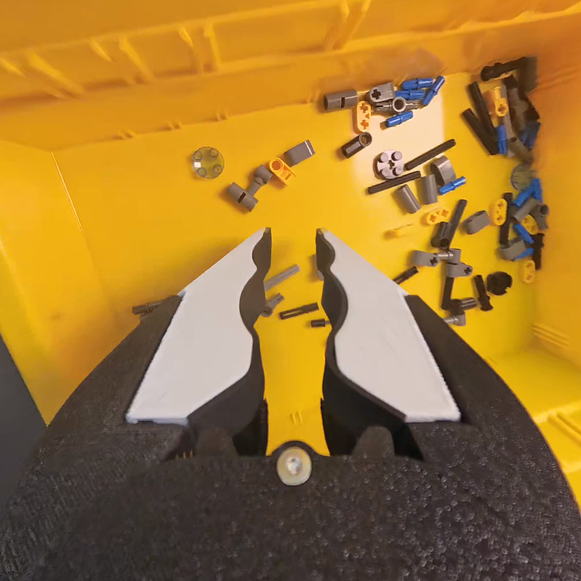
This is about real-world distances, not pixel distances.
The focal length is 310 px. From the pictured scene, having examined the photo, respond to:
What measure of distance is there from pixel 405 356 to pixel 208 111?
0.445 feet

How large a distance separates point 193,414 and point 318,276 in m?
0.121

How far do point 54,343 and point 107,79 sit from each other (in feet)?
0.341

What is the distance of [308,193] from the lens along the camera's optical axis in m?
0.168

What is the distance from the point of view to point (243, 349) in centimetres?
7.9

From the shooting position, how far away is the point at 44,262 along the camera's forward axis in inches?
5.32

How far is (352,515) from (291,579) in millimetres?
11

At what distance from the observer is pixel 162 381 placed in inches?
2.84

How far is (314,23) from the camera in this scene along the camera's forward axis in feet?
0.293

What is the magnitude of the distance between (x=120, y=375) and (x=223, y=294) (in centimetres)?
3.4

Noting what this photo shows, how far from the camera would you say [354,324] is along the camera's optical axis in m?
0.085

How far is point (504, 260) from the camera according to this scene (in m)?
0.197

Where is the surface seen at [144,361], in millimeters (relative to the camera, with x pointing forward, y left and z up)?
(76, 34, -16)

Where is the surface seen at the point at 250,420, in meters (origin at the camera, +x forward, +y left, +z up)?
(0.080, 0.010, -0.031)

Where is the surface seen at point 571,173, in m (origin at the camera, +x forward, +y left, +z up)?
(0.164, -0.155, 0.065)

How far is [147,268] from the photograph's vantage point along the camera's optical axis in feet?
0.561

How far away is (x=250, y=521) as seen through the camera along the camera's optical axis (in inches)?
1.92

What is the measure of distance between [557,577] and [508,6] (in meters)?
0.155
